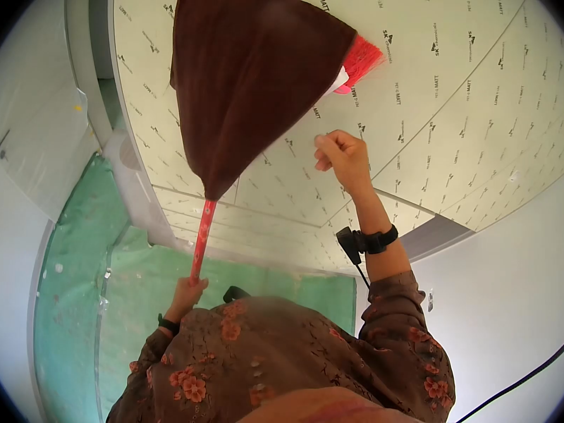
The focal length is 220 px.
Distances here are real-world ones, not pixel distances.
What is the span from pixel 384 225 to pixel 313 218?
1.661 ft

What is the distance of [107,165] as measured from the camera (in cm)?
135.2

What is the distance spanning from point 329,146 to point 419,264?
3.436ft

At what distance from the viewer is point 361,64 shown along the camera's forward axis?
26.9cm

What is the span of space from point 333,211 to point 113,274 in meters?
1.49

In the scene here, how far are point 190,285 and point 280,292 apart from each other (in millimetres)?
1074

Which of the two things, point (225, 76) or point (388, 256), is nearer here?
point (225, 76)

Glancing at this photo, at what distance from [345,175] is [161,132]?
20.24 inches

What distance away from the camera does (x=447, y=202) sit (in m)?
0.61

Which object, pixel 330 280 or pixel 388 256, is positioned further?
pixel 330 280

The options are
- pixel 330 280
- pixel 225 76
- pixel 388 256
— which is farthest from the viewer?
pixel 330 280

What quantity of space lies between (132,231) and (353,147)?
154.1cm

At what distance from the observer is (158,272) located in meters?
1.27

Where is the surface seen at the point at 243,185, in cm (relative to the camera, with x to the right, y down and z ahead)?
(-12.8, -8.7, 71.2)

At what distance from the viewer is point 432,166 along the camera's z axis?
49.1cm

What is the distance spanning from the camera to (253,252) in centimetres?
131.0

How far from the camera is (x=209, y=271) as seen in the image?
4.569 ft

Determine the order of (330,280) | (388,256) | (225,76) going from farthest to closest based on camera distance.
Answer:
(330,280) > (388,256) > (225,76)

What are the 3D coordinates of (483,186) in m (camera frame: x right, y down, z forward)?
(0.683, -0.087, 0.494)

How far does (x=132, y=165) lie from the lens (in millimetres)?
790

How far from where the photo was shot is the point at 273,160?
590 mm

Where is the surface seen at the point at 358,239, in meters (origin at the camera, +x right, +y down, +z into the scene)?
(0.136, 0.050, 0.369)
